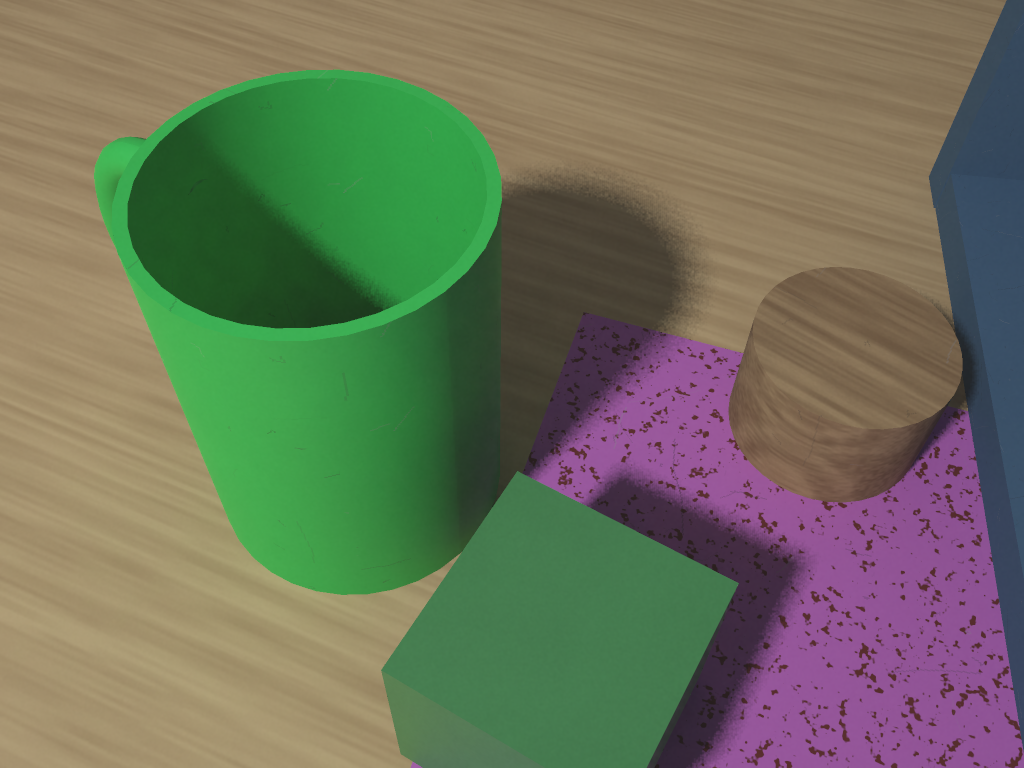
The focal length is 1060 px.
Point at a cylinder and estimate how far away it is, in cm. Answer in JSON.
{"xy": [842, 383], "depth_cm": 27.2}
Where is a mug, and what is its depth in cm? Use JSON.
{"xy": [316, 243], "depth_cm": 27.5}
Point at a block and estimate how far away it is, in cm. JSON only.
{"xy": [554, 643], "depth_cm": 21.2}
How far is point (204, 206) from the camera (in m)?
0.244
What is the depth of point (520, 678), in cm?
20.7
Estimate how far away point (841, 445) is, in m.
0.271
